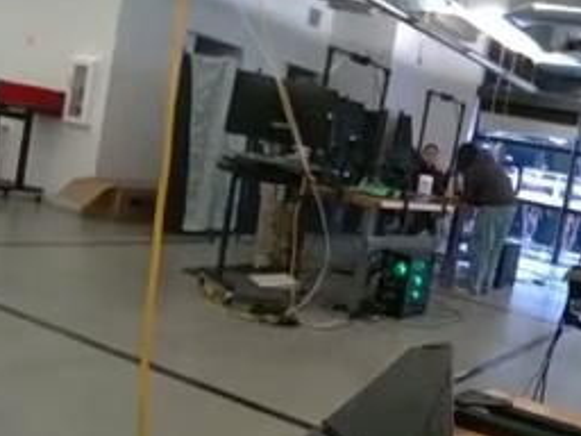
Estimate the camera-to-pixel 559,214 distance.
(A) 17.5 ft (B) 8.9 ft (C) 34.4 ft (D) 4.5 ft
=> A
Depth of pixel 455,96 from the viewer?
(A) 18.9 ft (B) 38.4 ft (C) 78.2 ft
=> A
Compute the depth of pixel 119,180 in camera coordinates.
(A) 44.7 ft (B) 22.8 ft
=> B
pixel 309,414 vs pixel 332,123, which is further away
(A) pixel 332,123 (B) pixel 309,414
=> A
